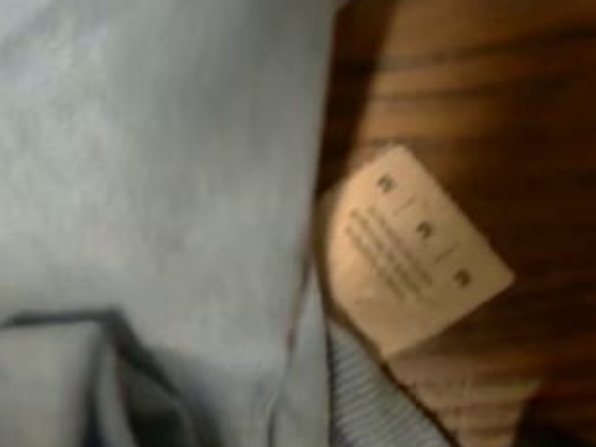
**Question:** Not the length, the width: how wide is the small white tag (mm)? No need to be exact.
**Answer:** That'd be about 24 mm.

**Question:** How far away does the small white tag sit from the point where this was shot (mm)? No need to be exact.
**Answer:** 92 mm, roughly.

